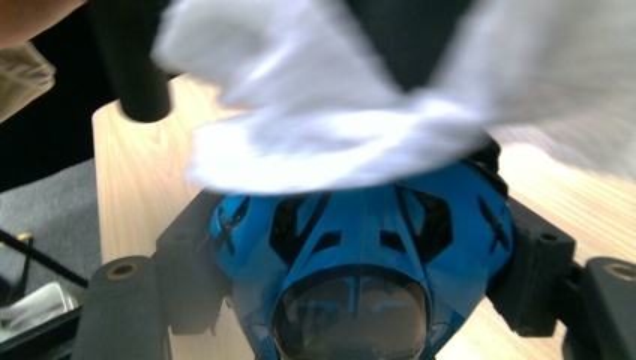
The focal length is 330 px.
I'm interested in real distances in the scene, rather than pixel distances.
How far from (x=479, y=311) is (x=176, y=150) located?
0.32m

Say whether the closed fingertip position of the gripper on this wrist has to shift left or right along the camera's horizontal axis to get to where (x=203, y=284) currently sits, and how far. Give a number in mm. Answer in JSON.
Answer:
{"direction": "left", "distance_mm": 34}

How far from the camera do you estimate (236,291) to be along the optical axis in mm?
70

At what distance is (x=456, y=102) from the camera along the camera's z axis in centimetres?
7.0

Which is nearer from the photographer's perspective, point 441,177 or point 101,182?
point 441,177

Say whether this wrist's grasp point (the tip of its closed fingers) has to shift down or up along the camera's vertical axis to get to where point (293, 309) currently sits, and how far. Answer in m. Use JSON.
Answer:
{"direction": "down", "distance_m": 0.021}

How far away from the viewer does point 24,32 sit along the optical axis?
123 millimetres

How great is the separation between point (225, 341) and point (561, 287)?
7.22 inches

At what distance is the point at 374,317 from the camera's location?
0.07 metres

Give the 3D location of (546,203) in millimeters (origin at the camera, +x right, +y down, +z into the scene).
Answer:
(161, 17, 227)

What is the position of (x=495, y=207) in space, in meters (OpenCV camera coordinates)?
(0.037, 0.006, 0.067)

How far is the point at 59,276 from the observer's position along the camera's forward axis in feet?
3.72

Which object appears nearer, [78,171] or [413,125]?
[413,125]

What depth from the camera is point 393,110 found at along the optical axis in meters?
0.07

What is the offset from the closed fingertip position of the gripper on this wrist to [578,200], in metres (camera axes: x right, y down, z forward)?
(0.172, 0.008, 0.112)

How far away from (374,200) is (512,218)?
3.6 cm

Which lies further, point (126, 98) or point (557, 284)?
point (126, 98)

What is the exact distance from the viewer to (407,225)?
0.210 ft

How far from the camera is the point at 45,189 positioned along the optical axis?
1550 mm

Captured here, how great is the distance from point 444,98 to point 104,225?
0.32 metres

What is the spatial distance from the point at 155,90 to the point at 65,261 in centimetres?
140.3

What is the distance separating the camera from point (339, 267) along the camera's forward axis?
6.5 cm

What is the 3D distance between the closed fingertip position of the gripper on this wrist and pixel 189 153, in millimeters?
281

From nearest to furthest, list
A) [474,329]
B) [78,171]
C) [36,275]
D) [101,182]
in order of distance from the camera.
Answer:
[474,329] → [101,182] → [36,275] → [78,171]

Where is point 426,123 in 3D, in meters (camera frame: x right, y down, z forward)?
(0.024, -0.012, 0.072)

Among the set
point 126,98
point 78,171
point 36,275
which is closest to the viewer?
point 126,98
